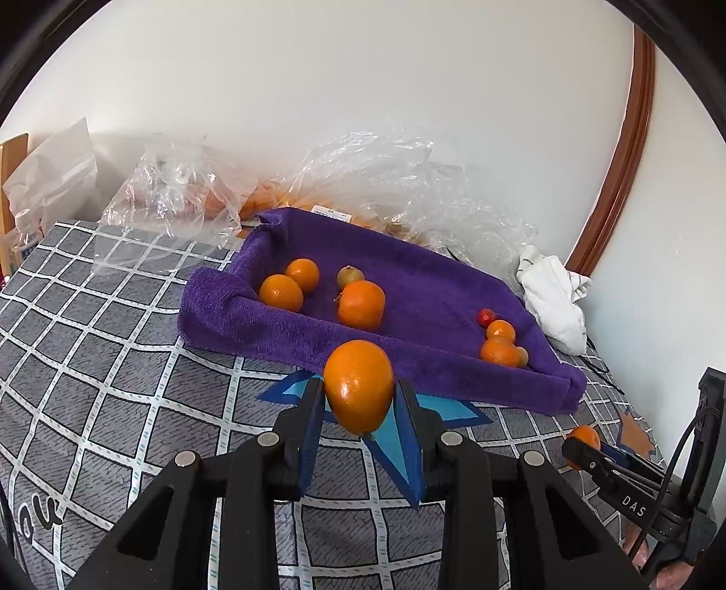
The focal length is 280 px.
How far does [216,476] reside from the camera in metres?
0.063

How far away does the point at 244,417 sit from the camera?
0.142 metres

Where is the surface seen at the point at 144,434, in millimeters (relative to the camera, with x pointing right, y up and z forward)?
(-111, -62, 103)

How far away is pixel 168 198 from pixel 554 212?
0.724 m

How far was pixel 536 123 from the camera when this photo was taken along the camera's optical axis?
376mm

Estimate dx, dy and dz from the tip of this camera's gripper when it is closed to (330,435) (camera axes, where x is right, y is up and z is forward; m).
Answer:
(-0.017, -0.036, 0.023)

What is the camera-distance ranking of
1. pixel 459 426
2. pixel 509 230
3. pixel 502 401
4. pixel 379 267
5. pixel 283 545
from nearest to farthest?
pixel 283 545
pixel 459 426
pixel 502 401
pixel 379 267
pixel 509 230

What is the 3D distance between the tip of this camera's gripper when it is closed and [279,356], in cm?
7.1

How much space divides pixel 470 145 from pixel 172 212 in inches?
18.91

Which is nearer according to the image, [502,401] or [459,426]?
[459,426]

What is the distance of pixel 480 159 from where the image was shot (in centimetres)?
42.5

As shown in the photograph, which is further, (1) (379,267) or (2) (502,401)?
(1) (379,267)

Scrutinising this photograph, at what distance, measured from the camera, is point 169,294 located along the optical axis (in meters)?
0.190

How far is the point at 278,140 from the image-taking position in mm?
374

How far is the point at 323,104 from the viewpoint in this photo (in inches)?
13.72

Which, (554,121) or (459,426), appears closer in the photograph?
(459,426)

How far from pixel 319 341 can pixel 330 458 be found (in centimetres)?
7.3

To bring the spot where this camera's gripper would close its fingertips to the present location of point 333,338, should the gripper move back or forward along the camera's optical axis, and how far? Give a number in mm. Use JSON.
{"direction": "forward", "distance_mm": 43}

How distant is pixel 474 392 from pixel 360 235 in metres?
0.228

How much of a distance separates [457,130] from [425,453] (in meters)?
0.509

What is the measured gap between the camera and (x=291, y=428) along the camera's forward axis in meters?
0.082

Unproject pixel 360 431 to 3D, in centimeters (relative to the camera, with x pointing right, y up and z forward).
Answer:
(0.1, -5.0, 11.4)

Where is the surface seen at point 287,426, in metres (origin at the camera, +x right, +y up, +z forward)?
(-0.023, -0.036, 0.083)

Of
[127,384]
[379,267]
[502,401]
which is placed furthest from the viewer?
[379,267]

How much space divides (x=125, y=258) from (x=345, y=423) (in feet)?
0.824

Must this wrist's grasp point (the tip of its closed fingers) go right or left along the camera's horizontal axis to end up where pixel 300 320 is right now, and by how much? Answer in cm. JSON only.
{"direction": "left", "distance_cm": 3.5}

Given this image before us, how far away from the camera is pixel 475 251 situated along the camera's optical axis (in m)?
0.453
